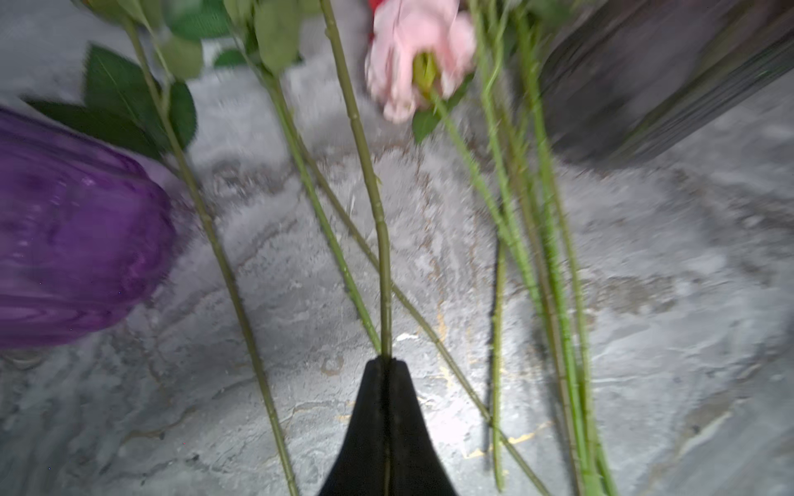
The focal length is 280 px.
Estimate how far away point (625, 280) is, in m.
0.210
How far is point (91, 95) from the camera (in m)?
0.191
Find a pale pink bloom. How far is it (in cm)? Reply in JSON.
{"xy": [417, 26], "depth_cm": 17.1}
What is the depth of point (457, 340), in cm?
19.0
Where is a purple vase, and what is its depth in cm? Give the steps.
Location: (87, 230)
Edge pixels: (87, 139), (87, 332)
Apparent span = 332 - 139 = 193 px
True span: about 9.3 cm
Depth = focal length * true span / apparent span = 280 * 9.3 / 193 = 13.5 cm
